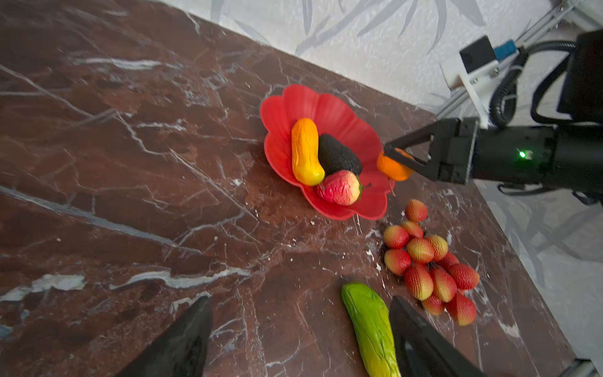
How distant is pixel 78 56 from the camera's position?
0.915 feet

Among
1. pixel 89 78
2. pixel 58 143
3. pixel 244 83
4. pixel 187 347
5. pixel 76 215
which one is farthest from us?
pixel 244 83

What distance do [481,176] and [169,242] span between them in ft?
1.151

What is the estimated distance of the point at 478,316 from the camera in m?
0.390

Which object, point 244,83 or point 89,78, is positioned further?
point 244,83

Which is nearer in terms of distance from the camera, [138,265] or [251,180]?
[138,265]

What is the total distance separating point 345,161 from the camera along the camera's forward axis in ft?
1.141

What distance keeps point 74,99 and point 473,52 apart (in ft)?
1.515

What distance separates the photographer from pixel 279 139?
34.0 cm

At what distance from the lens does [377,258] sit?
1.135 feet

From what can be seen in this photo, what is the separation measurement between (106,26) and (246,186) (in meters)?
0.316

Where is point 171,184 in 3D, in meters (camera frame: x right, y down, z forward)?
(-0.156, -0.004, 0.256)

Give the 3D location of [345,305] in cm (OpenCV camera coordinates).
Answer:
(5.8, 14.1, 27.0)

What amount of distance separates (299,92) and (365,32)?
32.2cm

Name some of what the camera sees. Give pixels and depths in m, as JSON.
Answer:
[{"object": "small orange ball", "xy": [391, 170], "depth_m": 0.300}]

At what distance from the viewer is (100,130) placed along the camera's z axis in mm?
249

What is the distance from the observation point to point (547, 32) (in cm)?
57.9

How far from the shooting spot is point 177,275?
217mm
